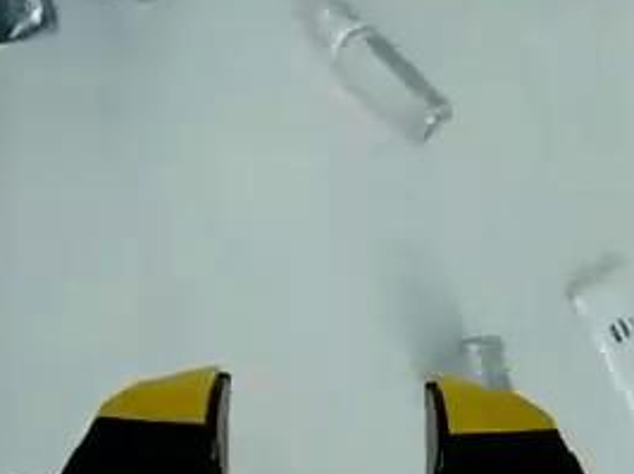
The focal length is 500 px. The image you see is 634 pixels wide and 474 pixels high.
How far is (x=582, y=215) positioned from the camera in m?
0.317

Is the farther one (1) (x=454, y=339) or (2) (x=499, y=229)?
(2) (x=499, y=229)

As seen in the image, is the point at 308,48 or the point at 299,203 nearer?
the point at 299,203

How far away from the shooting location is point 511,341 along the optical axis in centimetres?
25.7

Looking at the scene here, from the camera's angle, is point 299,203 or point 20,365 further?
point 299,203

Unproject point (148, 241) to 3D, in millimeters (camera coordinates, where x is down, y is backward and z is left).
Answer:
(4, -233, 80)

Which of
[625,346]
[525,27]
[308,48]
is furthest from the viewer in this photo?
[525,27]

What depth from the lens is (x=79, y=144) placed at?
0.246 m

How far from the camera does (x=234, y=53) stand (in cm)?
30.5

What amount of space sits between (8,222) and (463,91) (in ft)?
1.006

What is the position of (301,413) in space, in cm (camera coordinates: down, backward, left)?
(7.9, -21.5, 0.7)

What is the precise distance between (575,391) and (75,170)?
0.296 m

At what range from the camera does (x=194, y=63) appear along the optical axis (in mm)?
291

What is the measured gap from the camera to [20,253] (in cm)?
21.1

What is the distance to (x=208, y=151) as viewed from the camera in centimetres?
26.5

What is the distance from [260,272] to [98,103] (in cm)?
13.4

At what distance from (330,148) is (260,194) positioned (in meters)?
0.053

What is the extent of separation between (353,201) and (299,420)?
4.79 inches

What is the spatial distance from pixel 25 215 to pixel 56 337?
0.211 feet

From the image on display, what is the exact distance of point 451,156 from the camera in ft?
1.016

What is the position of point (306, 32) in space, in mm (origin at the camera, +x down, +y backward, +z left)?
(-143, -332, 8)

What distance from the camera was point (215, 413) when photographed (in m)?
0.091

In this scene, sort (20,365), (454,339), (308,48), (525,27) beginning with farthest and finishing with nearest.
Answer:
(525,27)
(308,48)
(454,339)
(20,365)
